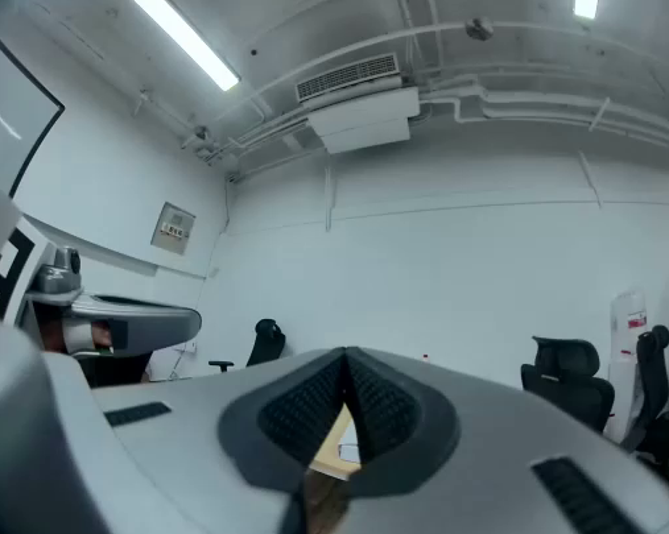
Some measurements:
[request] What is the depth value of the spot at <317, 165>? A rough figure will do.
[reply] Around 231 centimeters.
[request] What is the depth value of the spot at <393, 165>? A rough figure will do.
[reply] Around 186 centimeters.
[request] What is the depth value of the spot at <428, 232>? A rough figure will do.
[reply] Around 155 centimeters.
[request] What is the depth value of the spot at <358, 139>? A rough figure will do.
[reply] Around 173 centimeters.
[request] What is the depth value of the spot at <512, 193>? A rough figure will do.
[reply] Around 128 centimeters.
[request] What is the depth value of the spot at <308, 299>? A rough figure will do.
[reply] Around 188 centimeters.
